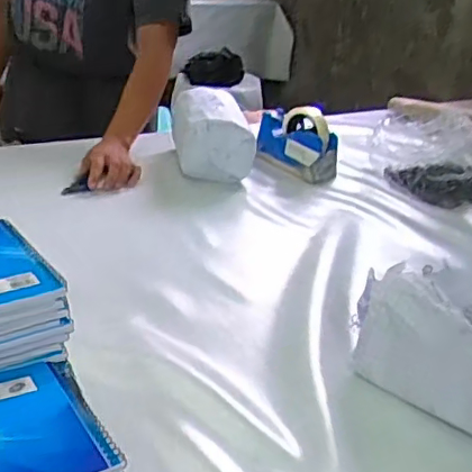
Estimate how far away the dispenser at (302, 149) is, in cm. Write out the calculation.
Edges: (256, 144), (338, 144)
Real size ≈ 15.2 cm
Apparent size = 338 − 256 = 82 px
Focal length ≈ 650 px
Distance = focal length × real size / apparent size = 650 × 15.2 / 82 = 120.5 cm
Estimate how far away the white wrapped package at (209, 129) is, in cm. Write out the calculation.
Edges: (213, 88), (214, 182)
Real size ≈ 16.9 cm
Apparent size = √((214 − 213)² + (182 − 88)²) = 94 px
Distance = focal length × real size / apparent size = 650 × 16.9 / 94 = 116.9 cm
